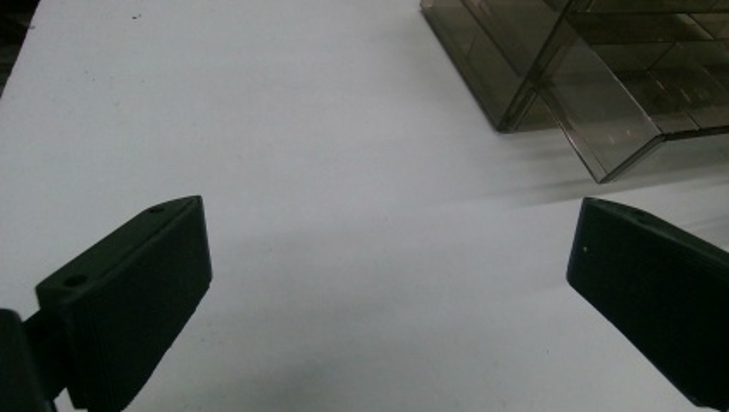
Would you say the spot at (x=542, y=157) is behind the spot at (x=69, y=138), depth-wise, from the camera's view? yes
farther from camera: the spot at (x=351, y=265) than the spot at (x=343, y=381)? yes
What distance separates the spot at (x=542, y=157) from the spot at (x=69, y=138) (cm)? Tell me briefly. 24.2 centimetres or so.
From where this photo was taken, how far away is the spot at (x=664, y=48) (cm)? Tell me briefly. Maybe 19.9 centimetres.
